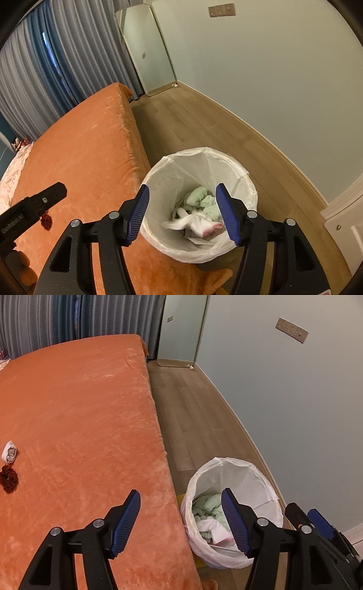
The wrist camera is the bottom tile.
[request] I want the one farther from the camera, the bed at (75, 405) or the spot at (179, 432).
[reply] the spot at (179, 432)
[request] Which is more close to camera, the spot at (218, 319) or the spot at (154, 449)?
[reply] the spot at (154, 449)
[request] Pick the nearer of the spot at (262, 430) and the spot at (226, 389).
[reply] the spot at (262, 430)
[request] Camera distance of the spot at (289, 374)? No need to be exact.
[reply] around 0.75 meters
